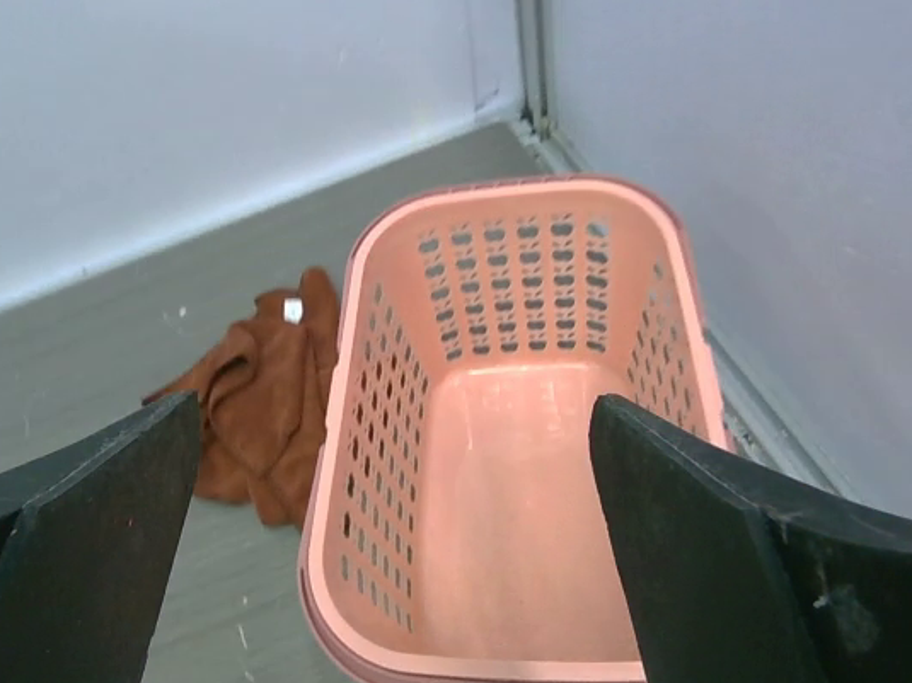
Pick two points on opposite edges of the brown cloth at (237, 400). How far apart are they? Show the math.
True size ≈ 18.9 cm
Endpoints: (214, 498), (264, 293)
Size in pixels = √((264 − 214)² + (498 − 293)²) = 211 px
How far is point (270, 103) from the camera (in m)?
0.686
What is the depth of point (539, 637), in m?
0.420
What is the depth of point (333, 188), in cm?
73.3
